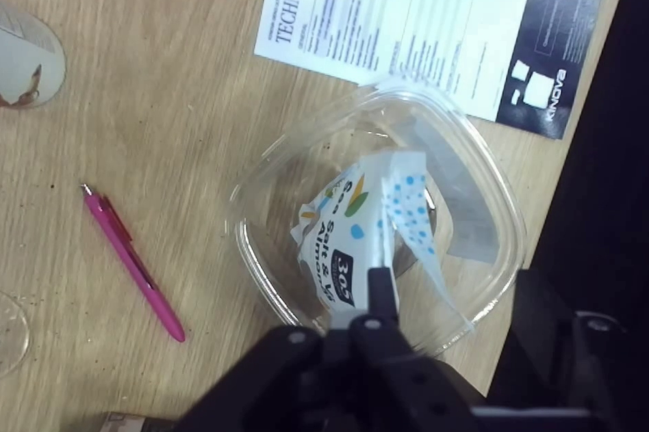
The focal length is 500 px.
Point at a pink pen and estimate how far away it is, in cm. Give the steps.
Location: (98, 205)
Edges: (85, 183), (183, 341)
Span in the image = √((183 - 85)² + (341 - 183)²) = 186 px
Real span ≈ 13.8 cm
Distance from the camera = focal length × real span / span in the image = 500 × 13.8 / 186 = 37.1 cm
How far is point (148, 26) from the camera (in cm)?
35.6
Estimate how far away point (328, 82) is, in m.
0.391
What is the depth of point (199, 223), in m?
0.390
